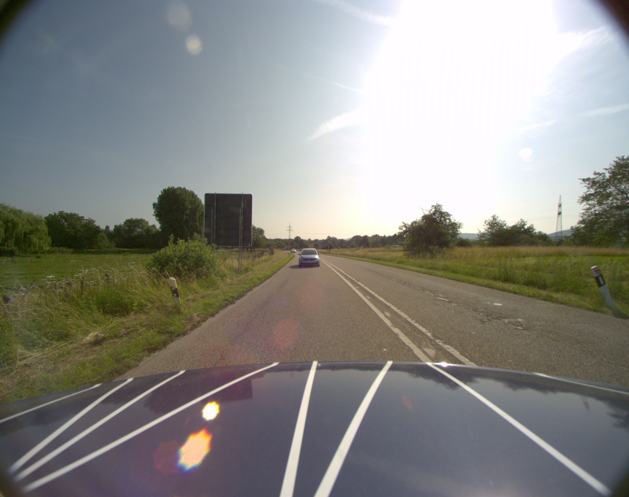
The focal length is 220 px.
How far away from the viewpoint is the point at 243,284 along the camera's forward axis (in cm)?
1098

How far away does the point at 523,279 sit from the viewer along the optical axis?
28.8ft

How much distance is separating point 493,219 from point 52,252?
422ft

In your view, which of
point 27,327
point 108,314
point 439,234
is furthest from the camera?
point 439,234

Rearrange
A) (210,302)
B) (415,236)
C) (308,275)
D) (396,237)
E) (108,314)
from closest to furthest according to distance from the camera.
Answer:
1. (108,314)
2. (210,302)
3. (308,275)
4. (415,236)
5. (396,237)

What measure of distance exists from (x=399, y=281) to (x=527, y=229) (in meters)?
68.8

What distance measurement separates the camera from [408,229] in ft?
106

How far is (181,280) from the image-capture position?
9.22m

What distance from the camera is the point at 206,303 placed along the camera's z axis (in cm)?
746

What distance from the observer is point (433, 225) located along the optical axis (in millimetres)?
32608

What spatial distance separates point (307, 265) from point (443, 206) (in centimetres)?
2501

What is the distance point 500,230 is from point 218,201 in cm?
6830

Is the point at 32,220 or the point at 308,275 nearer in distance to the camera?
the point at 308,275

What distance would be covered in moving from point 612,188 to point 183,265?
5786cm

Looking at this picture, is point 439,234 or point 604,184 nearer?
point 439,234

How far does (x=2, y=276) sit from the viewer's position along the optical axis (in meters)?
24.4

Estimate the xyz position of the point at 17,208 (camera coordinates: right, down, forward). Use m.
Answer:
(-74.78, -10.60, 55.36)

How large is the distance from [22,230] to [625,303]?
306ft

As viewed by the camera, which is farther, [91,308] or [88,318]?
[91,308]

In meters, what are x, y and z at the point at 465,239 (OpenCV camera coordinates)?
(39.49, -3.10, 58.42)

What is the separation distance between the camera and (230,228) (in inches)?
565

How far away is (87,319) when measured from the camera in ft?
16.6

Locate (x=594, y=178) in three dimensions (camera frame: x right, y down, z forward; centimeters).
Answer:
(4422, -1153, 3505)
